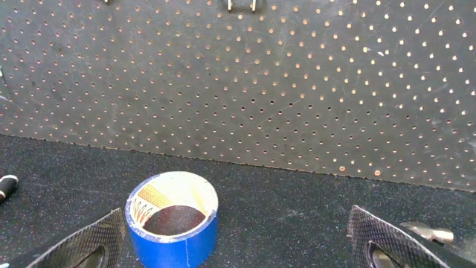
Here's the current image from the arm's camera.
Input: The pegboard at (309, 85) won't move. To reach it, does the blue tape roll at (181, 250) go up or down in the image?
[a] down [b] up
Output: b
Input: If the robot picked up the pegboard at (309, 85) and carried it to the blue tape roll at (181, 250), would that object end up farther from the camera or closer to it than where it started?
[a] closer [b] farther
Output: a
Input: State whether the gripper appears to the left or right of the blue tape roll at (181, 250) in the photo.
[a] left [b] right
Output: b
